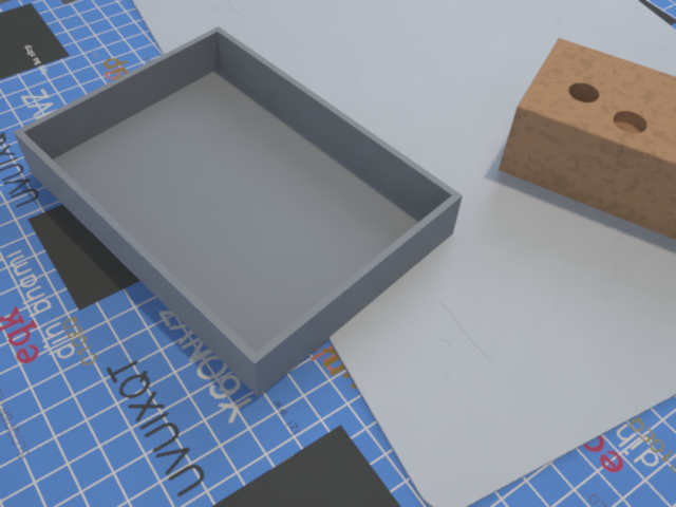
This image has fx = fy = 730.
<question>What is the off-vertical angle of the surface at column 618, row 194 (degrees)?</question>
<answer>approx. 0 deg</answer>
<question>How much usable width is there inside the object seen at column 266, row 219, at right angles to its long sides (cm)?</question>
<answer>approx. 11.4cm</answer>
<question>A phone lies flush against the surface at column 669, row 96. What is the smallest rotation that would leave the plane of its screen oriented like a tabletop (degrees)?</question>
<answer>approx. 0 deg</answer>
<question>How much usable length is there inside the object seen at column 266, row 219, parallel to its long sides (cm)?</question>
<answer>approx. 16.1cm</answer>
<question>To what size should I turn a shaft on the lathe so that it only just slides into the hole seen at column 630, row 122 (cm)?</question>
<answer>approx. 1.5cm</answer>
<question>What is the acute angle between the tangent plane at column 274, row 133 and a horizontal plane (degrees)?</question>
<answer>approx. 0 deg</answer>
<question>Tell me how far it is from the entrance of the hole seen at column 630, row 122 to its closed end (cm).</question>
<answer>approx. 0.6cm</answer>
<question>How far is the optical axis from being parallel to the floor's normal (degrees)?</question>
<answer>approx. 38 deg</answer>
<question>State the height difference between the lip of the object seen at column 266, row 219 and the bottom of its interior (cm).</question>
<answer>approx. 2.3cm</answer>
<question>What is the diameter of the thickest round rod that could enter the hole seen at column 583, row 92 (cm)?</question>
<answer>approx. 1.4cm</answer>
